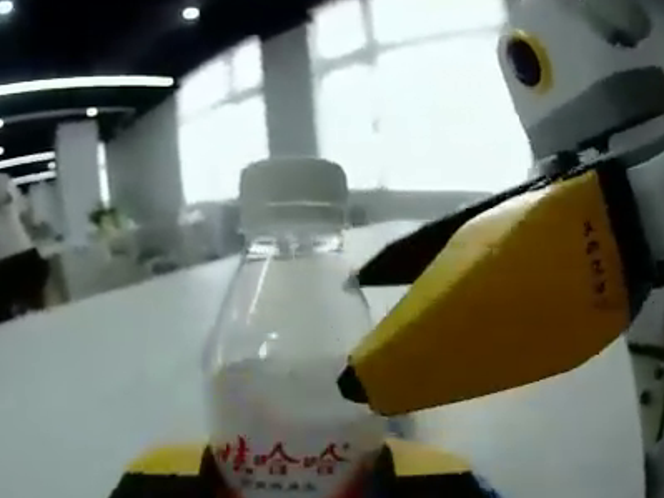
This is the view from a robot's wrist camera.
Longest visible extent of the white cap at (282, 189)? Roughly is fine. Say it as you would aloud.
thirty millimetres

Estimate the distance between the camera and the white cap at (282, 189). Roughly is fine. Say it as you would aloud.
ninety-one millimetres

